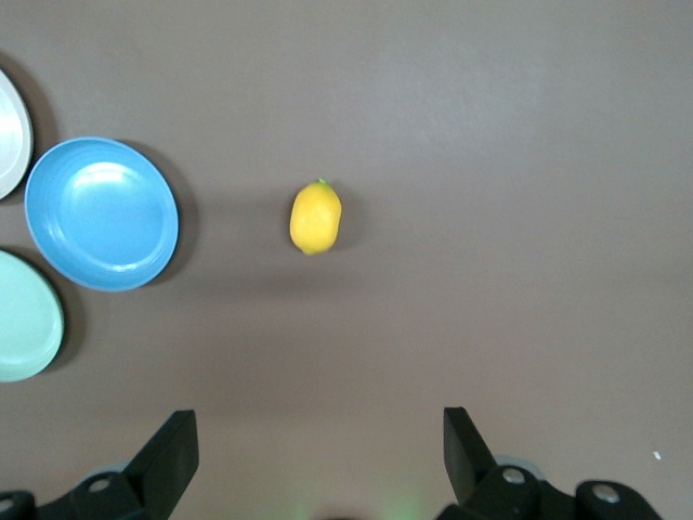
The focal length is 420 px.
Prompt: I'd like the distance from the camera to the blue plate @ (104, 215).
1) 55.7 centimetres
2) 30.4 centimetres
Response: 1

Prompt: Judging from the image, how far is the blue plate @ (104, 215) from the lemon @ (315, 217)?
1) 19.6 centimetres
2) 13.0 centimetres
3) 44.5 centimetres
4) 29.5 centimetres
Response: 4

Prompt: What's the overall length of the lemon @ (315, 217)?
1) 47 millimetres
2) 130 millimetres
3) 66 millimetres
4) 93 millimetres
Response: 4

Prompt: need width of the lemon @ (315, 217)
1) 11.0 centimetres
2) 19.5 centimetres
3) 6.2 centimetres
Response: 3

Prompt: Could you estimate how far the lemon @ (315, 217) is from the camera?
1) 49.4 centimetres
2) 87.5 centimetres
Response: 1

